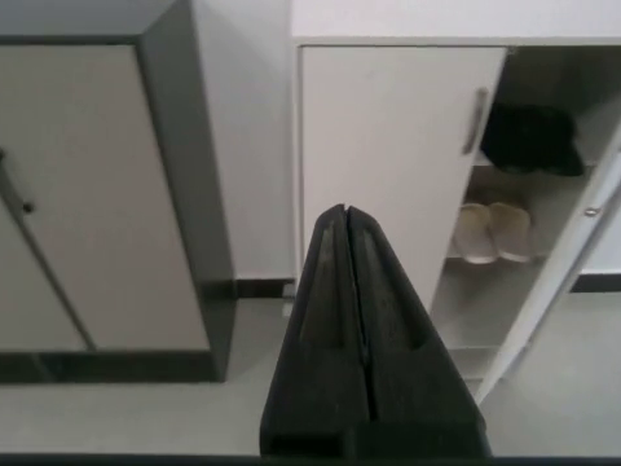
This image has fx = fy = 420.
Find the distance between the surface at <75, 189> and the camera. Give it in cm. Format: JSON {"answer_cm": 60.5}
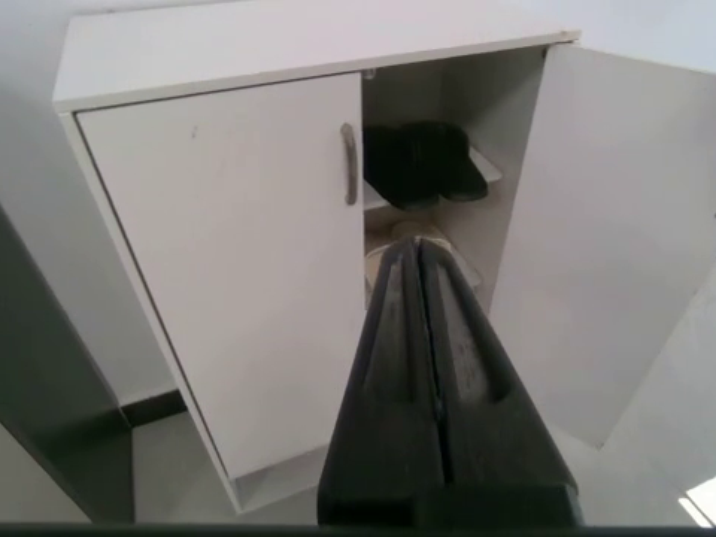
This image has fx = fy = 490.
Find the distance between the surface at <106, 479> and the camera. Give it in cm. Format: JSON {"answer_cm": 79.0}
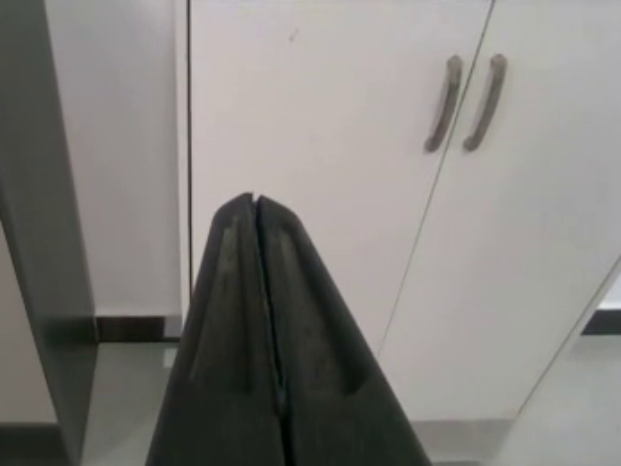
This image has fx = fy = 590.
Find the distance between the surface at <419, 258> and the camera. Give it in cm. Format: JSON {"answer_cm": 67.9}
